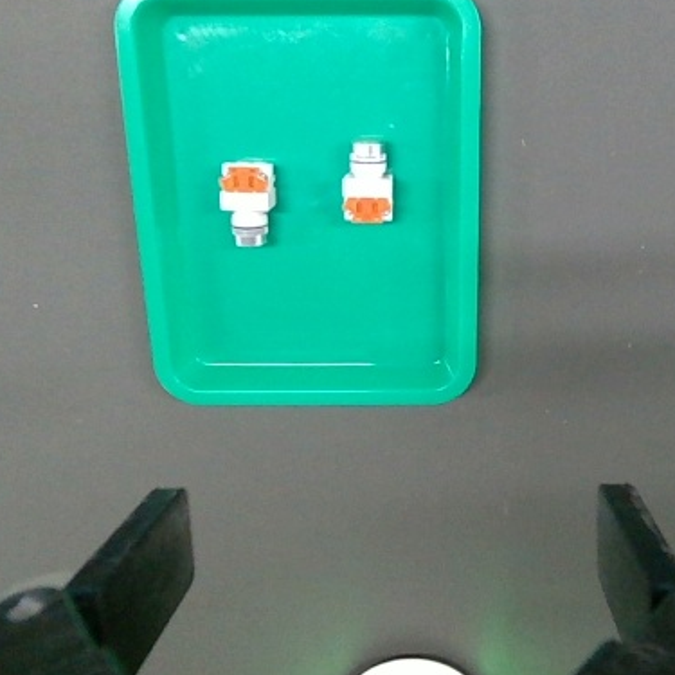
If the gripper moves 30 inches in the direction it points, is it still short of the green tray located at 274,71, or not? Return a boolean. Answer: False
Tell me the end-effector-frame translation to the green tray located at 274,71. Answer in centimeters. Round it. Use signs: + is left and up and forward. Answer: 12, 18, 39
